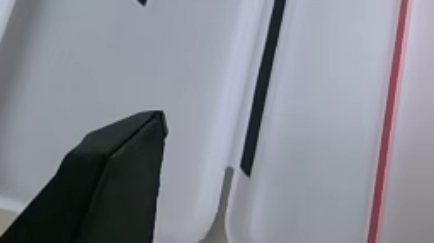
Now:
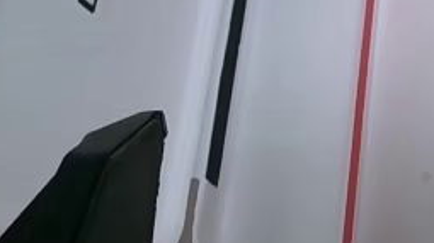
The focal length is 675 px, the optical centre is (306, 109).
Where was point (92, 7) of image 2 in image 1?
[144, 1]
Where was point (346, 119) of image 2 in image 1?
[375, 120]
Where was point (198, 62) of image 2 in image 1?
[237, 59]
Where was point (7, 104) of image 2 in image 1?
[64, 84]
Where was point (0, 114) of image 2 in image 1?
[58, 93]
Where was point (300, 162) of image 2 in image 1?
[329, 158]
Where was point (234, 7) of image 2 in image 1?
[272, 10]
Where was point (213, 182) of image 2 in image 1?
[246, 172]
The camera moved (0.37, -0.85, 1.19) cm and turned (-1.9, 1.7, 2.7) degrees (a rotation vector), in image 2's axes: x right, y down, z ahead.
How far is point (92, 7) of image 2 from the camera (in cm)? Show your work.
Same point in image 1: (144, 1)
Lens distortion: small
Without the rotation = (144, 1) rotated by (1.9, -1.7, -2.7) degrees = (116, -15)
Parallax in x = 116 − 92 = 24 px
Pixels from centre = 116 − 306 = -190 px
Depth = (focal length × move right − pixels from centre × move ahead) ÷ parallax = (675 × 0.37 − (-190) × 1.19) ÷ 24 = (249.75 − (-226.1)) ÷ 24 = 475.85 ÷ 24 = 19.8 cm
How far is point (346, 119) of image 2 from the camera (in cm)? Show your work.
Same point in image 1: (375, 120)
Lens distortion: small
Without the rotation = (375, 120) rotated by (1.9, -1.7, -2.7) degrees = (355, 95)
Parallax in y = 95 − 119 = -24 px
Pixels from centre = 95 − 109 = -14 px
Depth = (focal length × move down − pixels from centre × move ahead) ÷ parallax = (675 × (-0.85) − (-14) × 1.19) ÷ (-24) = (-573.75 − (-16.66)) ÷ (-24) = -557.09 ÷ (-24) = 23.2 cm
